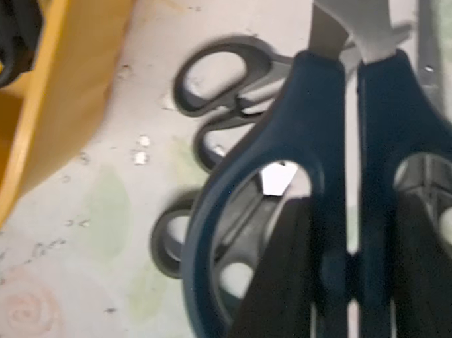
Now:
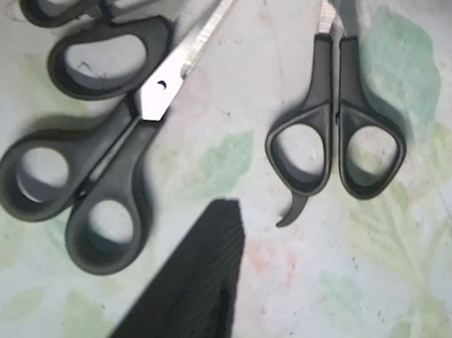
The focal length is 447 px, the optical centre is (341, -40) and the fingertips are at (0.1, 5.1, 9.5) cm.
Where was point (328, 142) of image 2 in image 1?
[423, 219]
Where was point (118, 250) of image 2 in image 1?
[243, 306]
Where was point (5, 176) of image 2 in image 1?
[157, 239]
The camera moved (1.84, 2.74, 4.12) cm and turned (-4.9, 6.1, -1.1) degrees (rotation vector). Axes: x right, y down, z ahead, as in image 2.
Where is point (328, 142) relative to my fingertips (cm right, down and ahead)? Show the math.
In image 1: (423, 219)
Lens distortion: small
Without the rotation = (423, 219) rotated by (4.9, -6.1, 1.1) degrees = (368, 168)
Shift in x = 368 − 328 = 40 px
Pixels from centre = 368 − 341 = 27 px
Depth = (focal length × move right − pixels from centre × move ahead) / shift = (447 × 1.84 − 27 × 4.12) / 40 = (822.48 − 111.24) / 40 = 711.24 / 40 = 17.8 cm
Right of the camera ≈ -0.5 cm
Down from the camera ≈ 6.8 cm
From the fingertips = (right, down, depth) − fingertips = (-0.5, 6.8, 17.8) − (0.1, 5.1, 9.5) = (-0.6, 1.7, 8.3) cm
If I closed now, would that point be between the fingertips? no
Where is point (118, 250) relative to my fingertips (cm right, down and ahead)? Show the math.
In image 1: (243, 306)
Lens distortion: small
Without the rotation = (243, 306) rotated by (4.9, -6.1, 1.1) degrees = (193, 255)
Shift in x = 193 − 118 = 75 px
Pixels from centre = 193 − 341 = -148 px
Depth = (focal length × move right − pixels from centre × move ahead) / shift = (447 × 1.84 − (-148) × 4.12) / 75 = (822.48 − (-609.76)) / 75 = 1432.24 / 75 = 19.1 cm
Right of the camera ≈ -9.6 cm
Down from the camera ≈ 11.6 cm
From the fingertips = (right, down, depth) − fingertips = (-9.6, 11.6, 19.1) − (0.1, 5.1, 9.5) = (-9.7, 6.5, 9.6) cm
If I closed now, would that point be between the fingertips? no
